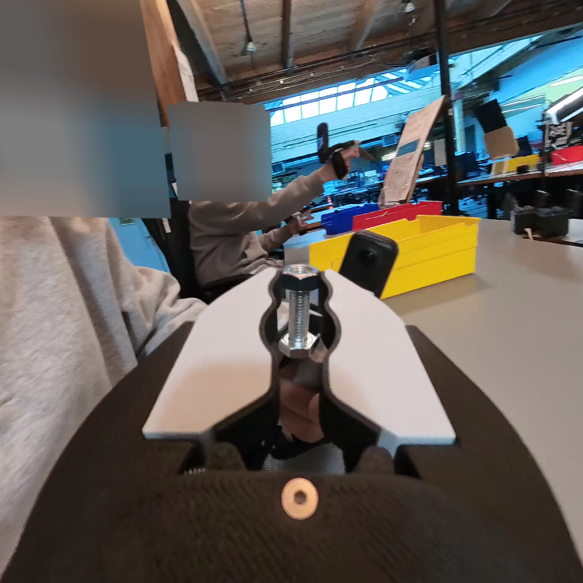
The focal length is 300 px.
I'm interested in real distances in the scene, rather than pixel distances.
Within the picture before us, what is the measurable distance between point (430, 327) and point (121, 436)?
1.409 ft

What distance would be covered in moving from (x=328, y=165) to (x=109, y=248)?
0.847 metres

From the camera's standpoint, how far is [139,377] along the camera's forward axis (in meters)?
0.078

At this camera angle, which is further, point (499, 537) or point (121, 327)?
point (121, 327)

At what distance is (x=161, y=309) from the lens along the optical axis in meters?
0.394

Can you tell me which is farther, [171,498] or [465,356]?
[465,356]

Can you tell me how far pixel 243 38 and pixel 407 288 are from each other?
561.4cm

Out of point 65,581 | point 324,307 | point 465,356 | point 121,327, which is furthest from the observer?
point 465,356

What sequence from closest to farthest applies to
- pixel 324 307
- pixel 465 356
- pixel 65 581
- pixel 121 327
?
pixel 65 581, pixel 324 307, pixel 121 327, pixel 465 356

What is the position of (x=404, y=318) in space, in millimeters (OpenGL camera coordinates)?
(178, -42, -469)

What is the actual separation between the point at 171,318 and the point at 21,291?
171mm

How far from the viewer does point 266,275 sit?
4.76 inches

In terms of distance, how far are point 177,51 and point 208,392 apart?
228.9 centimetres

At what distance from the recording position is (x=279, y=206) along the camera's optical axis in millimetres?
1054

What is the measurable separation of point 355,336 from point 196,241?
3.779 ft

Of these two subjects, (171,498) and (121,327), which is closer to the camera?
(171,498)

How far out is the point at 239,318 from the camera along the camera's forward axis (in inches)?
3.86

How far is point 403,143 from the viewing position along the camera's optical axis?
1.462 m

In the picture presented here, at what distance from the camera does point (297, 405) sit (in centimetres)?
21.6

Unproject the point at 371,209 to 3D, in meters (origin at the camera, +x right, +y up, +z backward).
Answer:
(0.412, 0.422, -1.538)

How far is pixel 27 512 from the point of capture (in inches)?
7.46

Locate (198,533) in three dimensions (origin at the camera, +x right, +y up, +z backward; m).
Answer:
(-0.014, -0.037, -0.047)

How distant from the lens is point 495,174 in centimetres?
266.0
